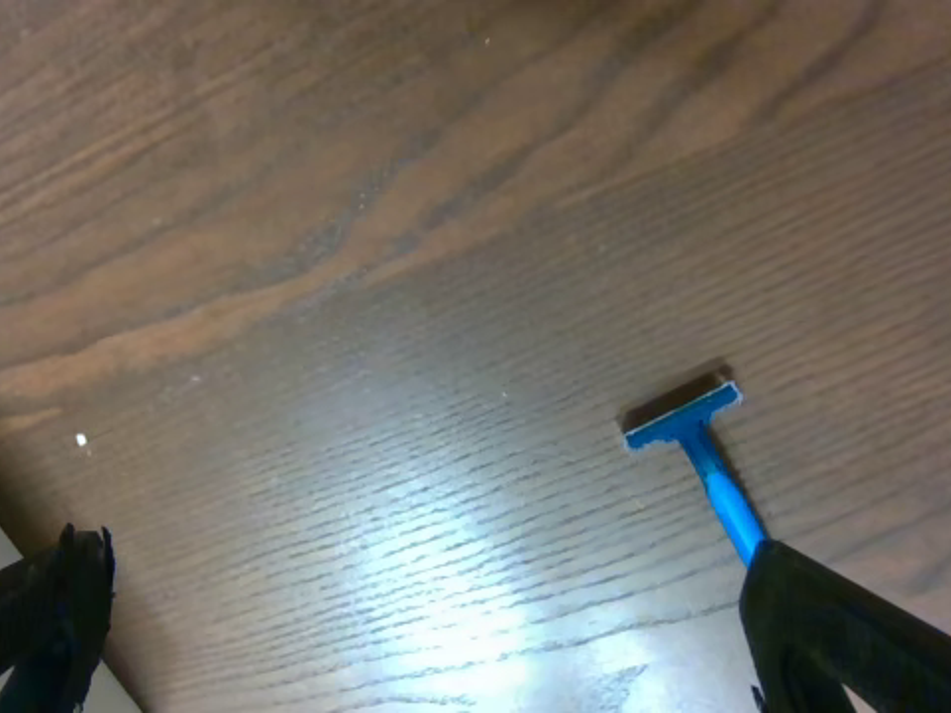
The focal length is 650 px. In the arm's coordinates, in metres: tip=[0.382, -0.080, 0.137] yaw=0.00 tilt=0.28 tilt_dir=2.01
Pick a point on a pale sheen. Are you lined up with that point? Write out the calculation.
Pale sheen: at (450, 535)
Going straight down, the gripper lands at: (474, 376)
Error right in the image ≈ -0.009 m
Error up in the image ≈ -0.065 m
Image right, in the arm's axes = (cos(yaw), sin(yaw)) = (cos(0.00), sin(0.00)) = (1.000, 0.000)
Image up, in the arm's axes = (-sin(yaw), cos(yaw)) = (0.000, 1.000)
Move = error right * image right + error up * image up = -0.009 * (1.000, 0.000) + (-0.065) * (0.000, 1.000) = (-0.009, -0.065) m
Goal = tip + move = (0.382, -0.080) + (-0.009, -0.065) = (0.373, -0.145) m
Distance to move = sqrt((-0.009)^2 + (-0.065)^2) = 0.066 m
Lined up (within 0.02 m)? 0.066 >= 0.02, so no
